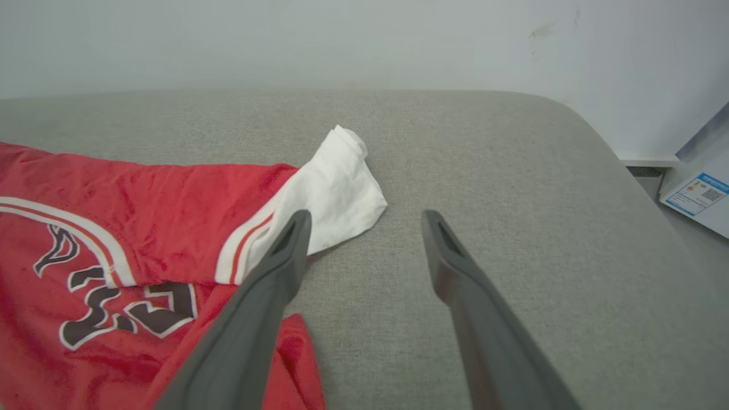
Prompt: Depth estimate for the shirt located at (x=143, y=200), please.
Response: 221 mm

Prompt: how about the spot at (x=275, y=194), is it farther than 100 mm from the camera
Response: Yes

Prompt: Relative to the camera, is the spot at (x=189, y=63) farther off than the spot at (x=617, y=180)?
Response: Yes

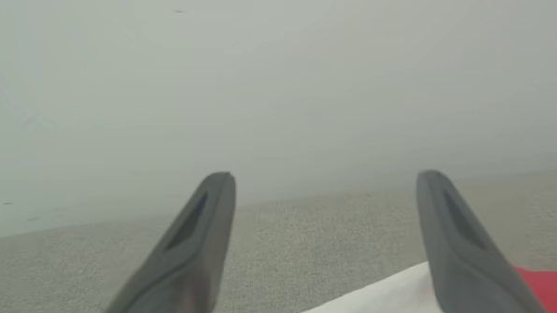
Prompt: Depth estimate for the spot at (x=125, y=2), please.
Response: 546 mm

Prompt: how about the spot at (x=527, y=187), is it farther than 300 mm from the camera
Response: Yes

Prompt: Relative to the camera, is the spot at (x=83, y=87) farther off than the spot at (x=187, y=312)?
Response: Yes

